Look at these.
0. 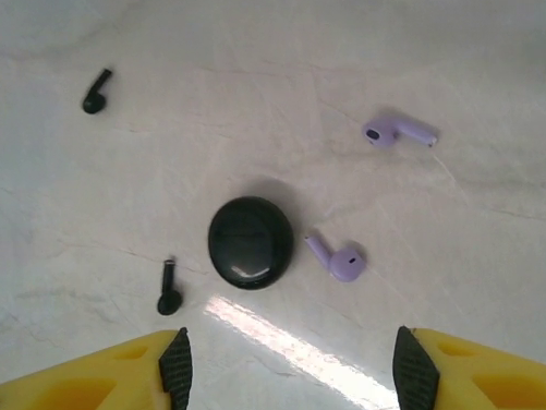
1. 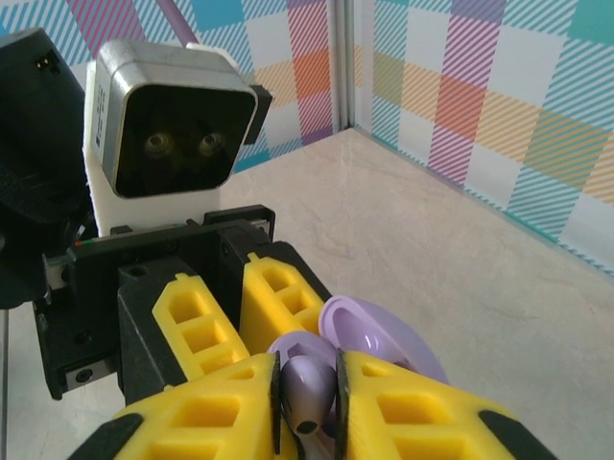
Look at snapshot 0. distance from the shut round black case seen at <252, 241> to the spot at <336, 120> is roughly 0.07 m
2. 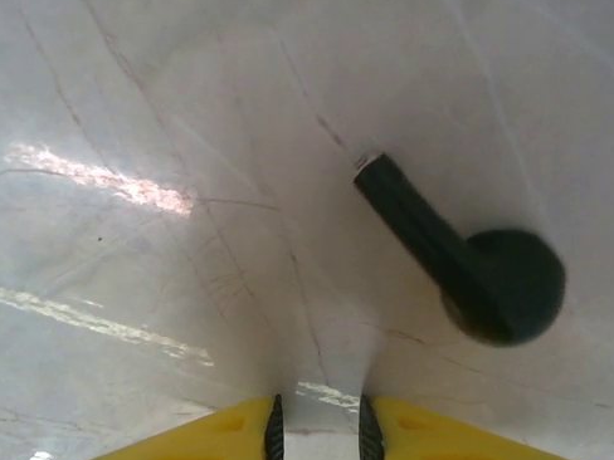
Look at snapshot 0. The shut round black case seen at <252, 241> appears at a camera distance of 0.22 m.
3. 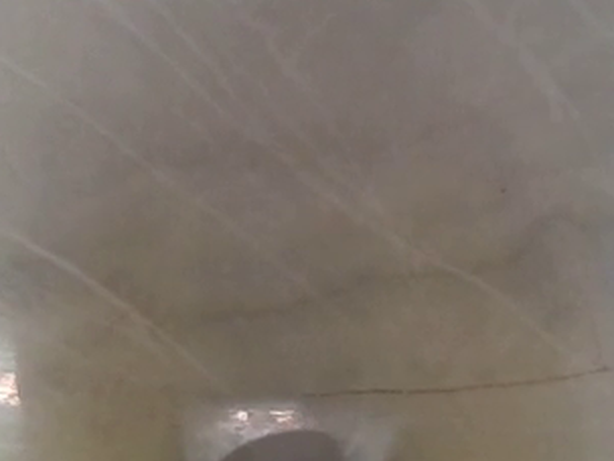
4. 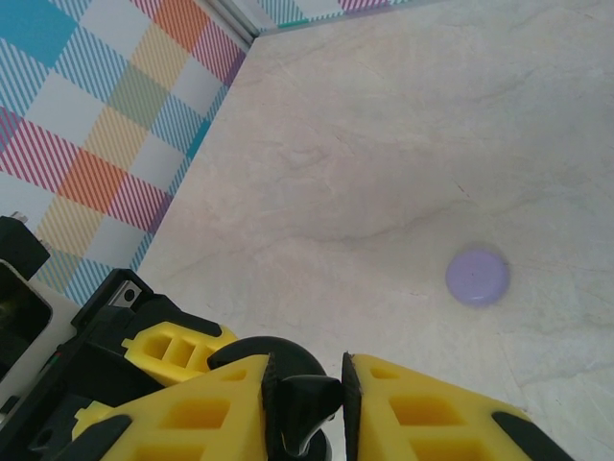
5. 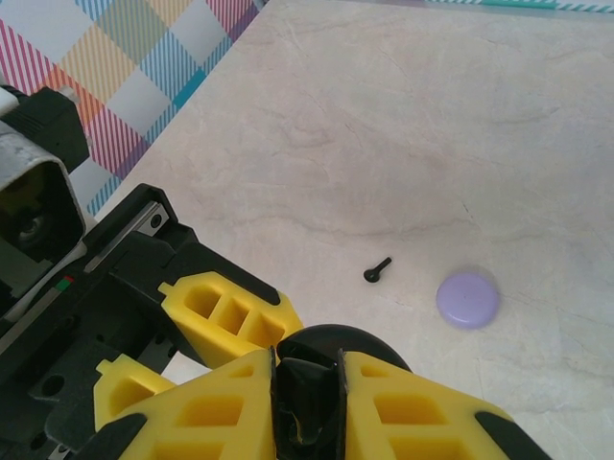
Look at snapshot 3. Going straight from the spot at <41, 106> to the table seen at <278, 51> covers 0.02 m.
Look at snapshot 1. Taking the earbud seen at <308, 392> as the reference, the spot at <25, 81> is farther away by 0.07 m.
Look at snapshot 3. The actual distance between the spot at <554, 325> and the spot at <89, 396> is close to 0.05 m.
